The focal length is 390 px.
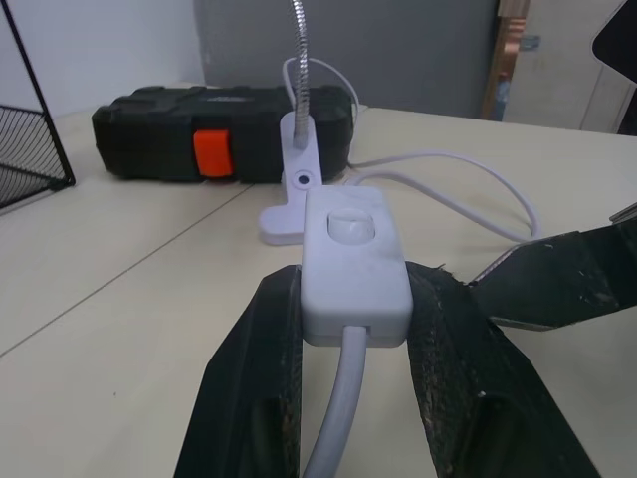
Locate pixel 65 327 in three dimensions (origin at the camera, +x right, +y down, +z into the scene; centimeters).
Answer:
(-14.3, 4.9, 21.9)

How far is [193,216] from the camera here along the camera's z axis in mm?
319

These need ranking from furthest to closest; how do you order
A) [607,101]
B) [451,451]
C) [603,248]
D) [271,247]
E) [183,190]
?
[607,101]
[183,190]
[271,247]
[603,248]
[451,451]

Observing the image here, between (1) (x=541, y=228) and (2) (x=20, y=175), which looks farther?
(2) (x=20, y=175)

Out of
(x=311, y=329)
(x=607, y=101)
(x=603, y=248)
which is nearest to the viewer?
(x=311, y=329)

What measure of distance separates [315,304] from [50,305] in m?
0.224

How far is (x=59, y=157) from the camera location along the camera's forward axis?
370mm

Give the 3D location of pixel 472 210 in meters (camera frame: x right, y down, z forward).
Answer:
(0.120, -0.023, 0.305)

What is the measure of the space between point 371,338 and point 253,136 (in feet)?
0.968

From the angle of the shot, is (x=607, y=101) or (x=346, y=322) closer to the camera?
(x=346, y=322)

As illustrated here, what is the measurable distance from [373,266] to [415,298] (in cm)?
1.1

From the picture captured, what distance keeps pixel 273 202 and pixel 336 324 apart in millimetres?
264

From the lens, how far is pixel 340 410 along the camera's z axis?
74 mm

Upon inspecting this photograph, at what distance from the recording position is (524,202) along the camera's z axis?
31.5 cm

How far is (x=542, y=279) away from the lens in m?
0.117

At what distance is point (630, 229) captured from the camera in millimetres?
118

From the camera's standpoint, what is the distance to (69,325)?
0.220 meters

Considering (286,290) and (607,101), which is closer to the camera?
(286,290)

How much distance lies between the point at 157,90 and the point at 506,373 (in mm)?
466

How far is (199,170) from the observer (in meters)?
0.371

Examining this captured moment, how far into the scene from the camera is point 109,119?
358 mm

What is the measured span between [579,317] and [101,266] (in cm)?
27.1

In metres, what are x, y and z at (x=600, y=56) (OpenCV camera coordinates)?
(0.098, -0.064, 0.135)
